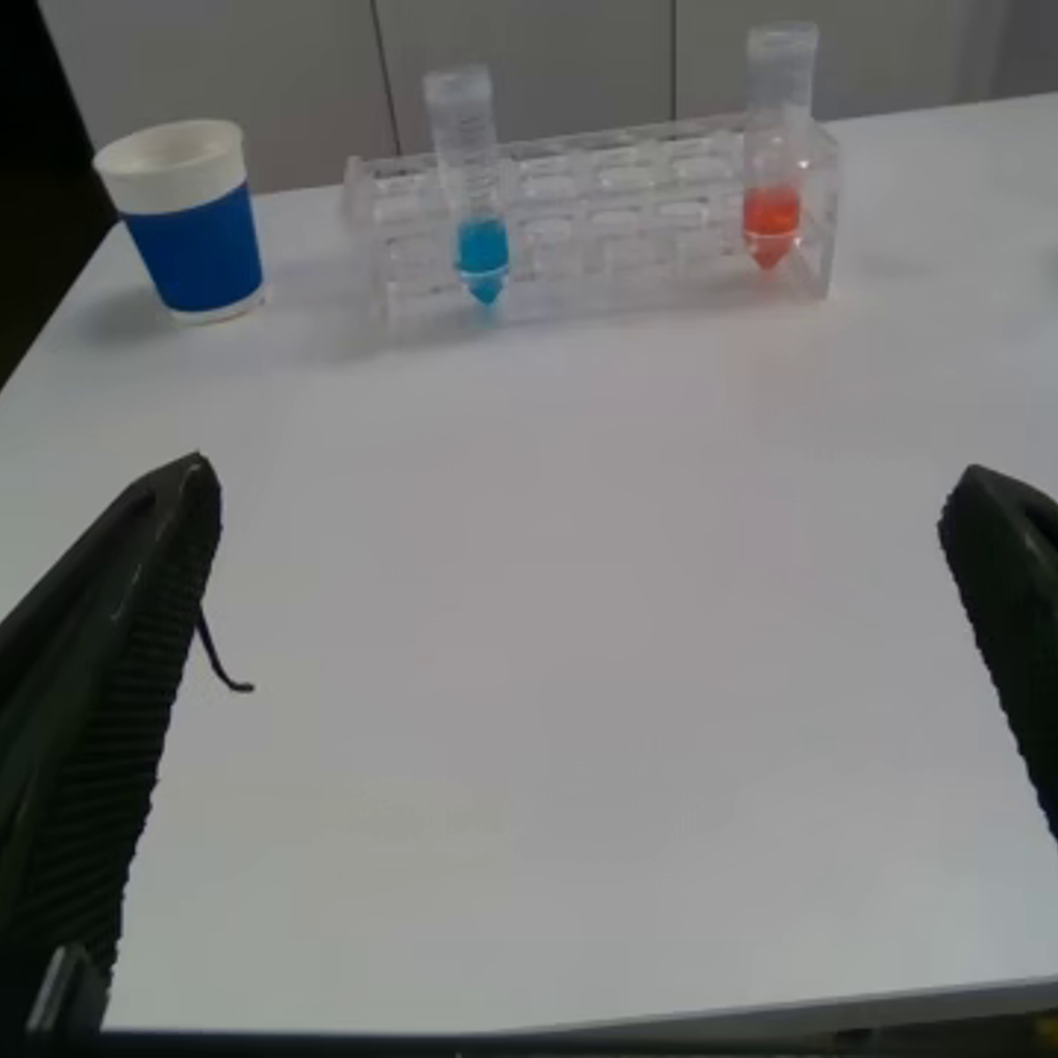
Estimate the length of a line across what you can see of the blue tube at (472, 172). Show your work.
Actual size: about 11.1 cm
Endpoints: (454, 68), (496, 302)
Apparent size = sqrt((496 - 454)^2 + (302 - 68)^2) = 238 px
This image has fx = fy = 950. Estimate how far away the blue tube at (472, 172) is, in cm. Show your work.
Depth = focal length * actual size / apparent size = 950 * 11.1 / 238 = 44.3 cm
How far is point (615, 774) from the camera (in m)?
0.28
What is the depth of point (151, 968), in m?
0.26
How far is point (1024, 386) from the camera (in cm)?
40.3
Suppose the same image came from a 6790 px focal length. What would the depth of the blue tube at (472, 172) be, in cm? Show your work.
Depth = focal length * actual size / apparent size = 6790 * 11.1 / 238 = 316.7 cm
